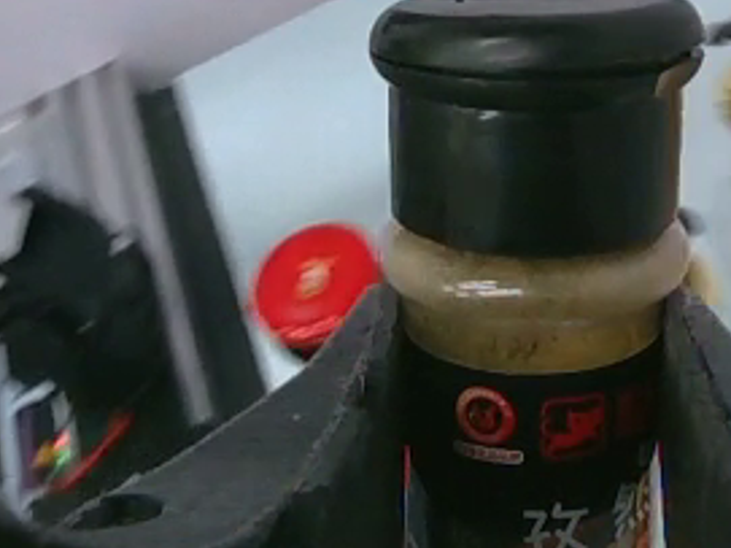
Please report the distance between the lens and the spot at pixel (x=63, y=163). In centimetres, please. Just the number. 84.5
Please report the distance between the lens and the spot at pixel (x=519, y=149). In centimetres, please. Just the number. 11.3
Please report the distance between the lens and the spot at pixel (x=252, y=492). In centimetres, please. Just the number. 8.2
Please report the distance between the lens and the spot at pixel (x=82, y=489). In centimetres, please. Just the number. 66.5
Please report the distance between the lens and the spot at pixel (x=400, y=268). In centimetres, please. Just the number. 12.8
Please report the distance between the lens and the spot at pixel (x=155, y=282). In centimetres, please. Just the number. 72.5
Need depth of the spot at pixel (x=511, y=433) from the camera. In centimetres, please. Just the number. 12.5
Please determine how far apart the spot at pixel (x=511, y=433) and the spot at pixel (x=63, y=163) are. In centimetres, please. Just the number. 76.7
